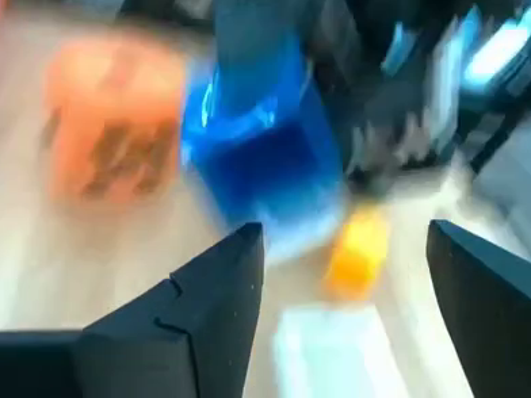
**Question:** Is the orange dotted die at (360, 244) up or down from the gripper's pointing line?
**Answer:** down

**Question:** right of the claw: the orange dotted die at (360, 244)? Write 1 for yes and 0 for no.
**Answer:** 1

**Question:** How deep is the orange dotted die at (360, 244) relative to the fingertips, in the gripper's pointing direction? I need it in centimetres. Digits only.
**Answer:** 15.4

